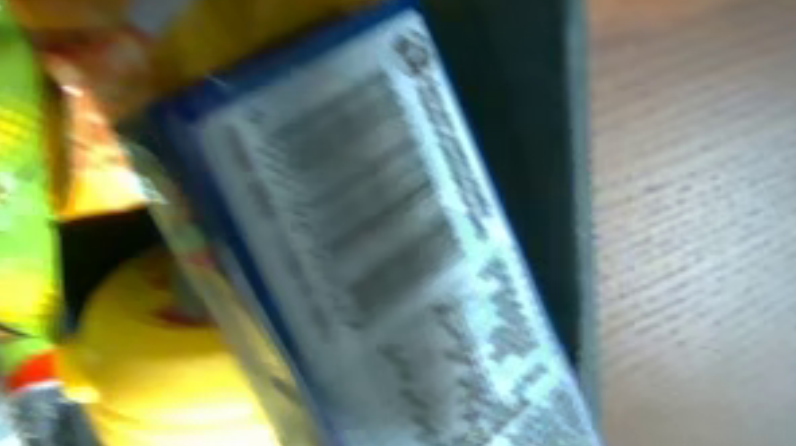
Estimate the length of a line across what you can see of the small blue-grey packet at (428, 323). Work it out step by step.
True span ≈ 3.8 cm
Edges: (262, 397), (528, 280)
Apparent span = √((528 - 262)² + (397 - 280)²) = 291 px
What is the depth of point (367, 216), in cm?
10.0
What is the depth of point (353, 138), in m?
0.100
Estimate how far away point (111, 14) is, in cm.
10.9
